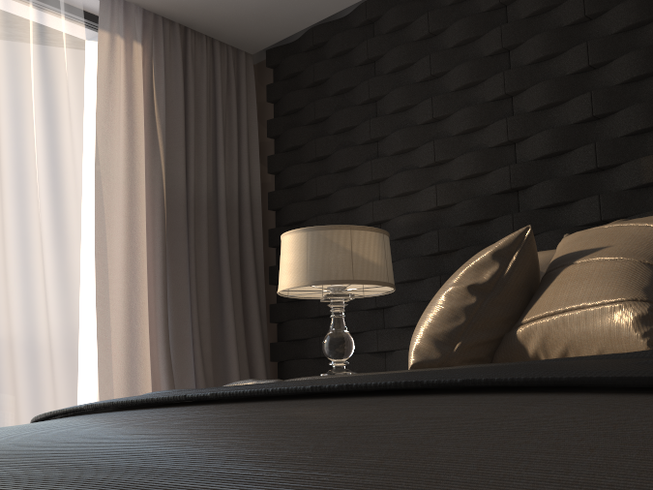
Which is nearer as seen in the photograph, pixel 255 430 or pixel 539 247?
pixel 255 430

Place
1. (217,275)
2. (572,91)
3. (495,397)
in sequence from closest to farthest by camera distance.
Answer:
(495,397), (572,91), (217,275)

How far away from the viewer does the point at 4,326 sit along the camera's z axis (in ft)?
11.6

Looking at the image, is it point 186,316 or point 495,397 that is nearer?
point 495,397

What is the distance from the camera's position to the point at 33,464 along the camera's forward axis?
1367 millimetres

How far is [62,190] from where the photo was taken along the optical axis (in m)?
3.83

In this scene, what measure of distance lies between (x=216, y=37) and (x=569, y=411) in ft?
13.4

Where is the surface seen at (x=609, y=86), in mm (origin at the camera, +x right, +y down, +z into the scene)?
(1049, -588, 3066)

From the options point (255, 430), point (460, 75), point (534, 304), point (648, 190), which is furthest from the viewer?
point (460, 75)

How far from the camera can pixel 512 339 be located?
79.6 inches

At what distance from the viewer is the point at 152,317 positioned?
4.05m

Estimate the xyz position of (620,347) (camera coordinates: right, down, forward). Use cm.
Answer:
(63, 22, 176)

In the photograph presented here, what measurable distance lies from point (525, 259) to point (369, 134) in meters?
2.08

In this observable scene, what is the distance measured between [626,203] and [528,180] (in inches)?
17.8

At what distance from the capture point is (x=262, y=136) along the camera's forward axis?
4.84 meters

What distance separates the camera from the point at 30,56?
3786mm

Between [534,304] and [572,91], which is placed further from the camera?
[572,91]

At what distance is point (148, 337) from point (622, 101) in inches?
90.3

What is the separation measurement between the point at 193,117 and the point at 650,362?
12.1 feet

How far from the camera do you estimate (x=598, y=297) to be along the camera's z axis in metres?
1.84

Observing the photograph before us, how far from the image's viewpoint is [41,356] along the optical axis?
3635 millimetres

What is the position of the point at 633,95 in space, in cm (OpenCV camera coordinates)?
(112, -55, 301)

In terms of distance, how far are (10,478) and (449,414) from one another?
2.65 ft
